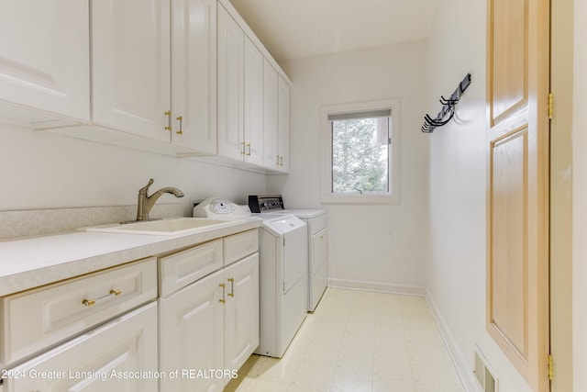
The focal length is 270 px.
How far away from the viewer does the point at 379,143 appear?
3025 mm

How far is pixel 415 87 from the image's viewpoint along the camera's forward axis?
2809 millimetres

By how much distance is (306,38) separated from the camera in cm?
277

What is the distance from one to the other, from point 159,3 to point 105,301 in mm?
1331

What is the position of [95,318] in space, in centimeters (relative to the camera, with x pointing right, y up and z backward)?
(-53, -33, -72)

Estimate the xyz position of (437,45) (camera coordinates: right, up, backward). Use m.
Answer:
(1.25, 1.31, -2.33)

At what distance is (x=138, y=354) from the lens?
0.85 m

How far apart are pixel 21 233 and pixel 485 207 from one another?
1926 mm

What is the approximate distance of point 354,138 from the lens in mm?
3123

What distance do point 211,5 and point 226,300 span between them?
173cm

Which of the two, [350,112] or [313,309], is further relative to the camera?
[350,112]

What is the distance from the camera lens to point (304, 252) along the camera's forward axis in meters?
2.25

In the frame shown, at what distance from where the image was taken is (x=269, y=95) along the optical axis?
2.58 meters

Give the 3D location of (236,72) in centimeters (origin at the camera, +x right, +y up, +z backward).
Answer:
(-42, 91, -196)

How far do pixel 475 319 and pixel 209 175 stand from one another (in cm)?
197

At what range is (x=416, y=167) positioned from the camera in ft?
9.19

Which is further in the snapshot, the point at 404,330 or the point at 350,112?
the point at 350,112

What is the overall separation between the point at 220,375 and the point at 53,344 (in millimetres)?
833

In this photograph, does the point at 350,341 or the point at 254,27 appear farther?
the point at 254,27

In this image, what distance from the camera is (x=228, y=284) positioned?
1.33 m

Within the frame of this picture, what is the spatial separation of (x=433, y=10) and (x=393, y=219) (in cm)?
198

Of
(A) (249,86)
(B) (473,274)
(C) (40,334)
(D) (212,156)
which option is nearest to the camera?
(C) (40,334)

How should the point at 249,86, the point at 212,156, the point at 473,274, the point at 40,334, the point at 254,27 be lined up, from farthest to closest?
the point at 254,27
the point at 249,86
the point at 212,156
the point at 473,274
the point at 40,334
